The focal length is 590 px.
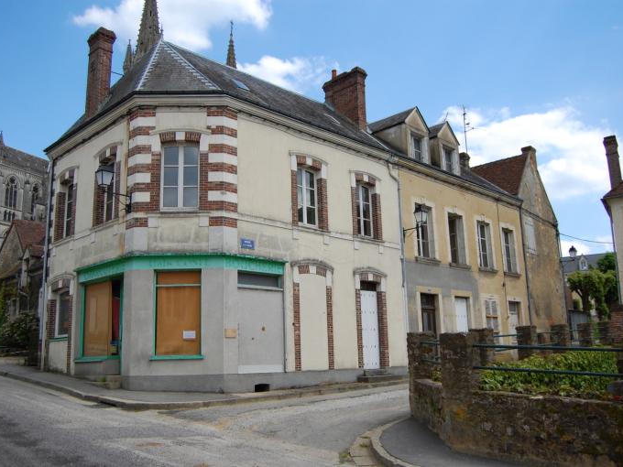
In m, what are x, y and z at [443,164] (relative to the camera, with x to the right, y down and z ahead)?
(5.04, -2.63, 22.43)

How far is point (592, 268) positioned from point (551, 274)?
55.9ft

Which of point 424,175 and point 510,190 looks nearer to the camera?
point 424,175

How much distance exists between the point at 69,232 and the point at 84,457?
38.1 ft

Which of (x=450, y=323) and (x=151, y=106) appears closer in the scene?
(x=151, y=106)

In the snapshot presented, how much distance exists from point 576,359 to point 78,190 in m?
13.5

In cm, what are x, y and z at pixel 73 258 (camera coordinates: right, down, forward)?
(-654, 69, 1619)

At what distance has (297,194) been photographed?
53.3 feet

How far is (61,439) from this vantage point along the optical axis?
24.5ft

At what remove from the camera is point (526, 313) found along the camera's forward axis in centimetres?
2450

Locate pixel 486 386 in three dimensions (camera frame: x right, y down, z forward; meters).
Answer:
(2.22, 1.95, 7.51)

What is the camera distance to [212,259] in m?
13.7

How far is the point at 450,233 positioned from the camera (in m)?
22.2

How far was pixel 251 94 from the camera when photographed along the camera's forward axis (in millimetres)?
16591

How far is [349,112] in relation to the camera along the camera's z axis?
21596 millimetres

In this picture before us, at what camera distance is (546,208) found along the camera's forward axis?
28.6 metres

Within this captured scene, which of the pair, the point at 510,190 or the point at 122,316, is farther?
the point at 510,190

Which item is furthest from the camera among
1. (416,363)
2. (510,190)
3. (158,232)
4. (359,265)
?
(510,190)

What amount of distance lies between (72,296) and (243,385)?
5653mm

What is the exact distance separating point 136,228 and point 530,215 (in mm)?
18894

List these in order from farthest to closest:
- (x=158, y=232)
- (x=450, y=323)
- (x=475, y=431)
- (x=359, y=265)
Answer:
(x=450, y=323), (x=359, y=265), (x=158, y=232), (x=475, y=431)

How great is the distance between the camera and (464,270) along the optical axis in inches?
854

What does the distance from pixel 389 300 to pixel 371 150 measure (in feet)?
15.6
